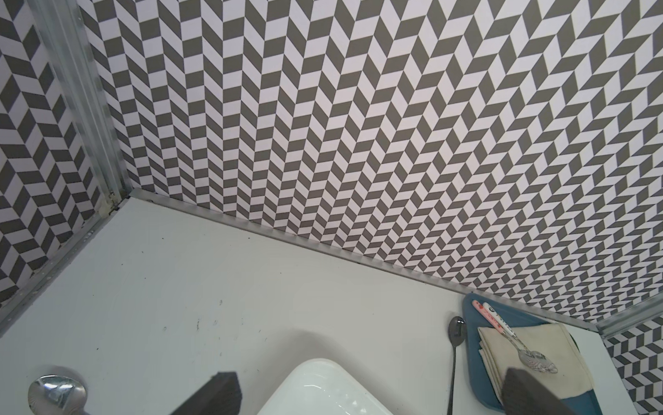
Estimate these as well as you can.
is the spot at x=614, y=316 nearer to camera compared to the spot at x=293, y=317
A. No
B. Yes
A
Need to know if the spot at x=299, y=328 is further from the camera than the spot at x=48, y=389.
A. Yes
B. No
A
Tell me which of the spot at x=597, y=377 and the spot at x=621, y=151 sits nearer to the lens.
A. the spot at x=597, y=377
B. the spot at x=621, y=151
B
